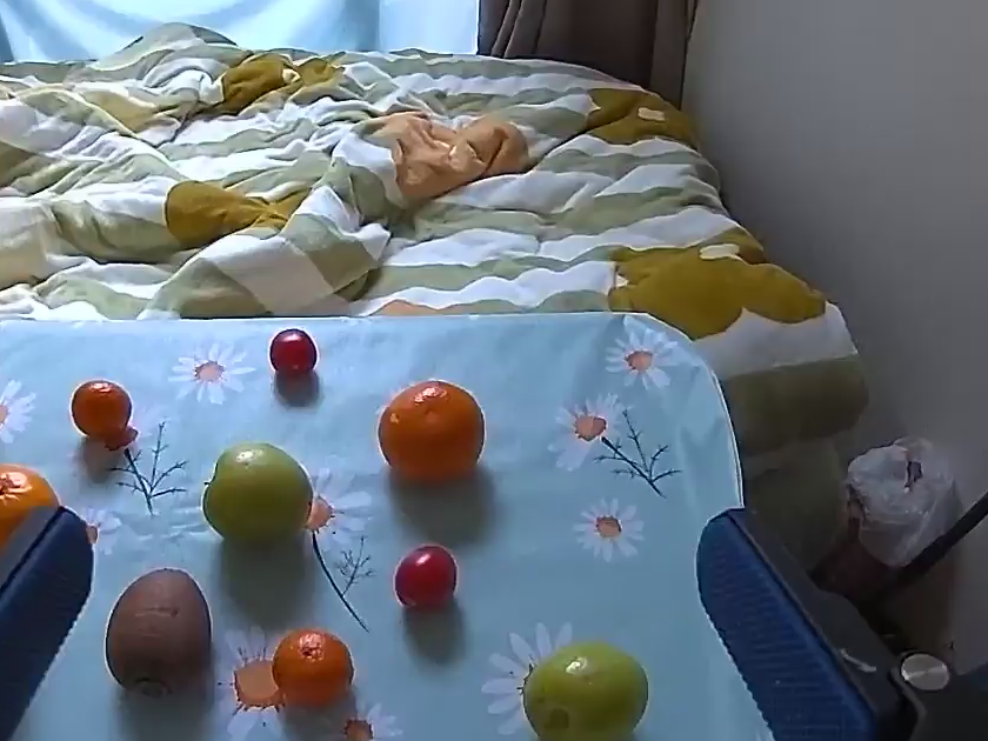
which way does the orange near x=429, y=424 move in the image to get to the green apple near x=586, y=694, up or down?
Down.

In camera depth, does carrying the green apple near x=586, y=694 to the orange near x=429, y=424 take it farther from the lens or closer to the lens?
Farther.

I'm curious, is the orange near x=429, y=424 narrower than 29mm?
No.

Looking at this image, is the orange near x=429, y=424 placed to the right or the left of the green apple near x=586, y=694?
Left.

